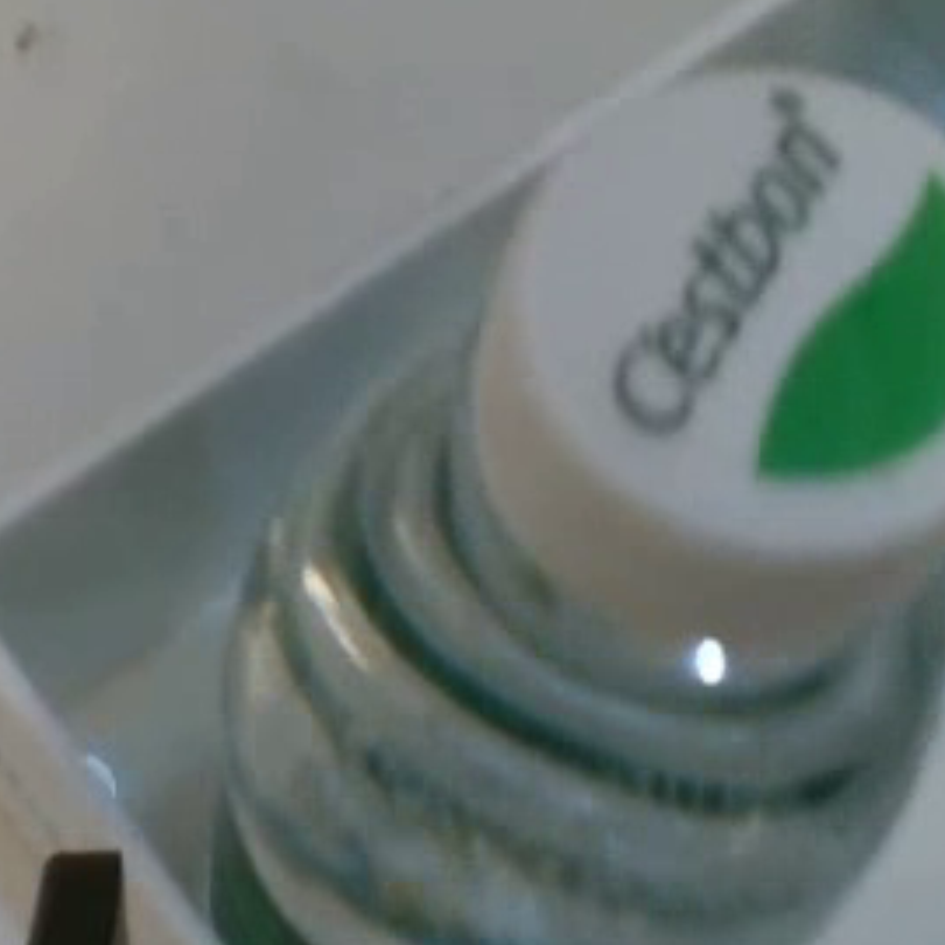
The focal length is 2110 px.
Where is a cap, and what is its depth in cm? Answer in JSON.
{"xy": [764, 362], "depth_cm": 12.3}
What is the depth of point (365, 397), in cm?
28.0
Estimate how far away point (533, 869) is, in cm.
16.9
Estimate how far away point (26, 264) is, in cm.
34.0
